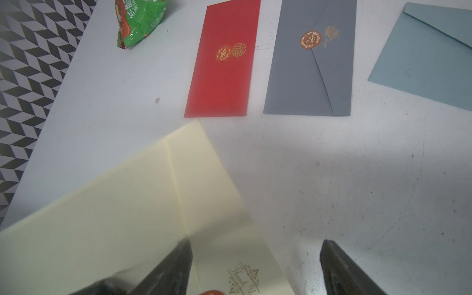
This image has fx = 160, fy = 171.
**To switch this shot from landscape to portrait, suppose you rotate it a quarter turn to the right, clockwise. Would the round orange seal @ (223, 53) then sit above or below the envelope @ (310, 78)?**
Above

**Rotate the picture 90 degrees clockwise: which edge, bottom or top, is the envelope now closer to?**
Bottom

